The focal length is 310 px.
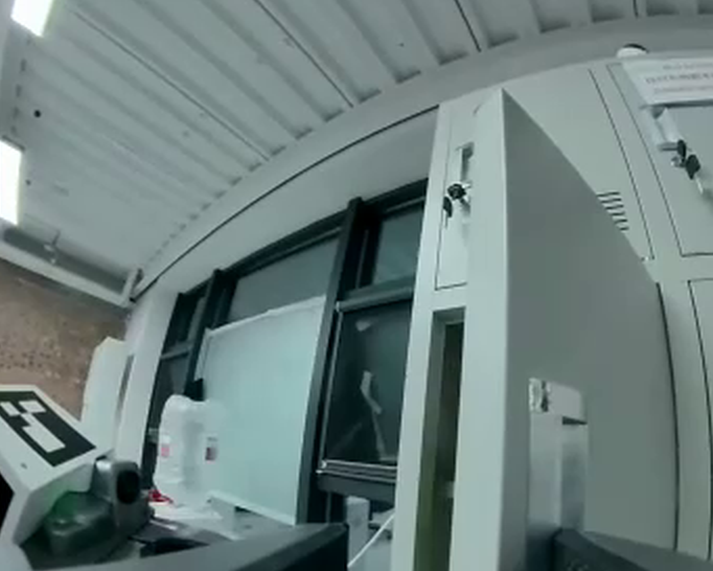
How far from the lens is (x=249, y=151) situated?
2.18 m

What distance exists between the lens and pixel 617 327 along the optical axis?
0.368 ft

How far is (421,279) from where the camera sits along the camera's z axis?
42.5cm

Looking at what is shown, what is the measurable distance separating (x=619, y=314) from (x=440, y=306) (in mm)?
269

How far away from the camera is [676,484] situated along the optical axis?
13.5 centimetres

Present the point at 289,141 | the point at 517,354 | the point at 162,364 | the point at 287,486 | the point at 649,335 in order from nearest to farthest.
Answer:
the point at 517,354 → the point at 649,335 → the point at 287,486 → the point at 289,141 → the point at 162,364

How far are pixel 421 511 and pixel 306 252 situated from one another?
2161mm

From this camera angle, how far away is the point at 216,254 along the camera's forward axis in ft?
9.26

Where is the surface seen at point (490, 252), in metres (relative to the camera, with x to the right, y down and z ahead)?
(0.043, -0.013, 0.101)

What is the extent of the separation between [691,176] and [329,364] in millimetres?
1438

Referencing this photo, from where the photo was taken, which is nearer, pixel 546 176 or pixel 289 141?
pixel 546 176

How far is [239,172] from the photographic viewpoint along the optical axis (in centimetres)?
236.6

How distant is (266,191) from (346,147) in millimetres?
636

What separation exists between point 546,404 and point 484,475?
3.1 cm

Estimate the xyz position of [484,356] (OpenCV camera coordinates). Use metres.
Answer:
(0.037, 0.020, 0.087)

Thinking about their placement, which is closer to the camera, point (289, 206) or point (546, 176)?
point (546, 176)

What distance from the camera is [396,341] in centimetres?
145.6

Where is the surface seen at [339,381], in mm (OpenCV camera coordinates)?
(-90, 444, 1471)

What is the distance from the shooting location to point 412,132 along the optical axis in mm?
1524

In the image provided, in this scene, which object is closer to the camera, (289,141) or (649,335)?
(649,335)

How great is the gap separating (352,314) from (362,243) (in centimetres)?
47.0

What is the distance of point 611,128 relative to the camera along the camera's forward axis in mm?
348

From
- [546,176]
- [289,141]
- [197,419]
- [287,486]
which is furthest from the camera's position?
[289,141]
